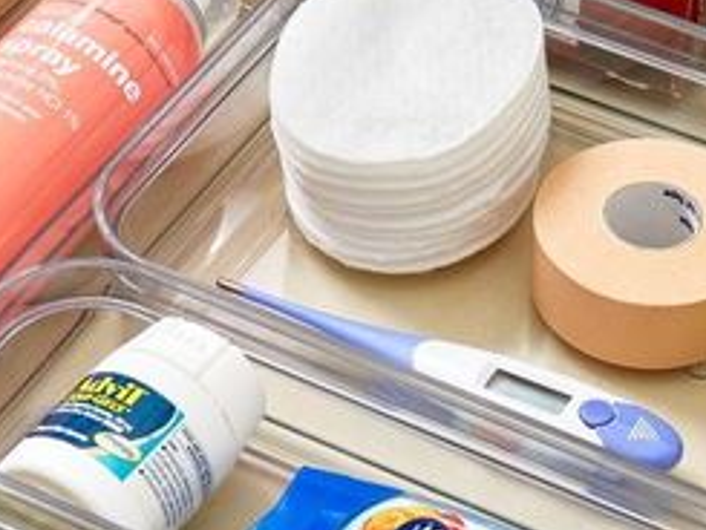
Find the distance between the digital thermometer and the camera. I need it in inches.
38.7
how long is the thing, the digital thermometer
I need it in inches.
4.8
